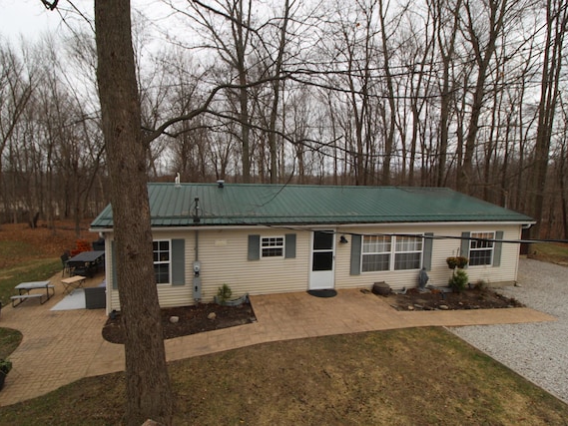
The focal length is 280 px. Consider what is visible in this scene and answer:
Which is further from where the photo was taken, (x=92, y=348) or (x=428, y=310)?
(x=428, y=310)

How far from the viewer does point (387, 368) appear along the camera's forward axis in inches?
204

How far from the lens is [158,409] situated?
3.64 metres

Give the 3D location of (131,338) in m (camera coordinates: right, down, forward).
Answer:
(-1.98, 1.63, 3.51)

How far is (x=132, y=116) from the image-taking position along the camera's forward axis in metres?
3.37

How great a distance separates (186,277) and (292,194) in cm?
474

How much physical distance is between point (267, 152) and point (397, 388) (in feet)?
61.0

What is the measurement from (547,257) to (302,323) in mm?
15625

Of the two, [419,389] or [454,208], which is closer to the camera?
[419,389]

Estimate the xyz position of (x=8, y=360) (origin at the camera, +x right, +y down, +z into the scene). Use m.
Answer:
(-5.07, 2.72, 4.88)

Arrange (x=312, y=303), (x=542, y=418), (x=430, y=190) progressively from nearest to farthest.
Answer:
(x=542, y=418), (x=312, y=303), (x=430, y=190)

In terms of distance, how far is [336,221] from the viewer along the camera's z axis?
8.55m

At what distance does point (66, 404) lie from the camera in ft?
13.1

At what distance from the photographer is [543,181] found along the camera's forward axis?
16.1 meters

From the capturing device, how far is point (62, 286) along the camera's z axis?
30.1 feet

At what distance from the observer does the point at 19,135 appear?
20.8m

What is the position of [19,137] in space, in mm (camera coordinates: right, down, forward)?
(-20725, -5924, 20840)

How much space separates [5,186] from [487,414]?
3336 cm

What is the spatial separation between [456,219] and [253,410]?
850 cm

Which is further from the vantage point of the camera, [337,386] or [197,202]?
[197,202]

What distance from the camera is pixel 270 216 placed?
27.3ft

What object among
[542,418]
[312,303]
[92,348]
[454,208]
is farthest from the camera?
[454,208]

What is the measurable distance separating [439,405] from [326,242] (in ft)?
16.4
